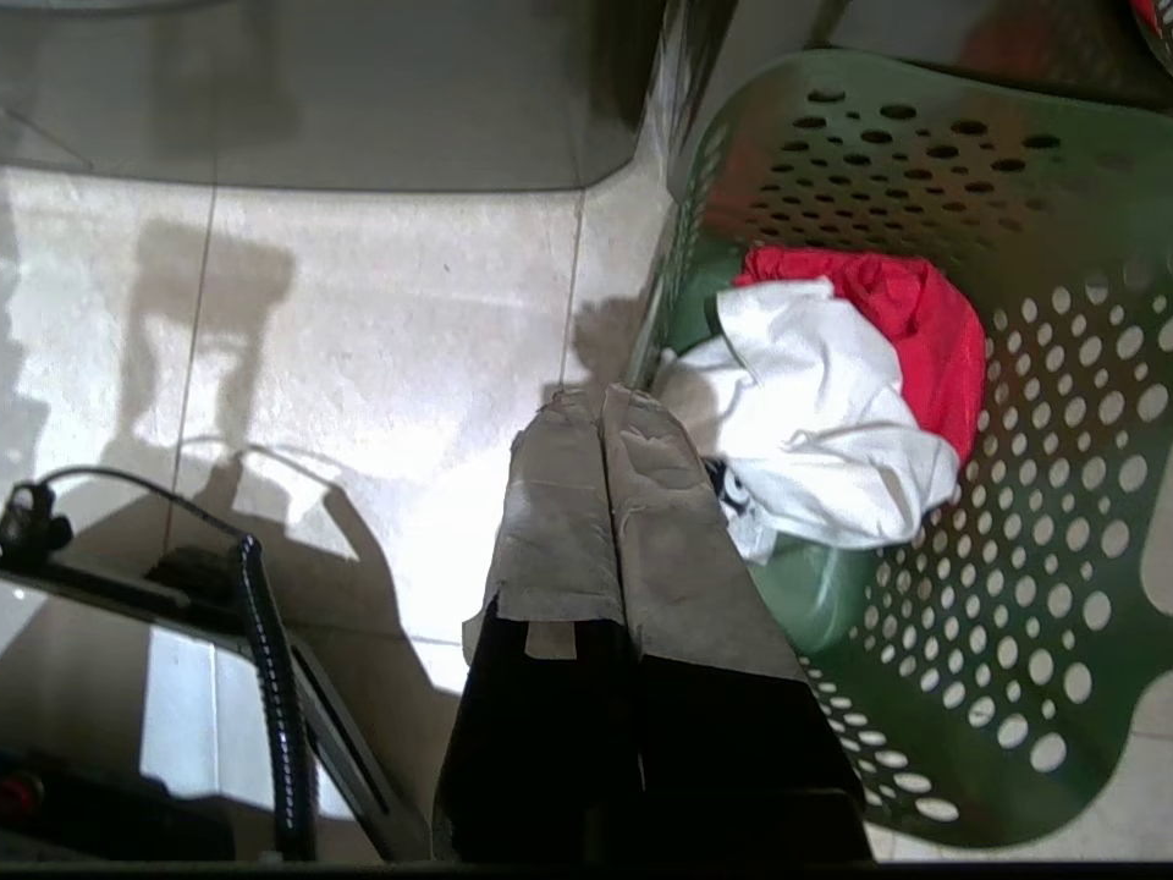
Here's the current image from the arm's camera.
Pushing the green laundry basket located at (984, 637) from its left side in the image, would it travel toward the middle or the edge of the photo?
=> The edge
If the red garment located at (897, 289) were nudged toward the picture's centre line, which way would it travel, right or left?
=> Left
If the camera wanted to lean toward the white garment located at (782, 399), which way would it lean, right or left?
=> Right
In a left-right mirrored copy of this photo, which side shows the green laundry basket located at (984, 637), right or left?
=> Left
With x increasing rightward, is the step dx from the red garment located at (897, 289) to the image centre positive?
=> No
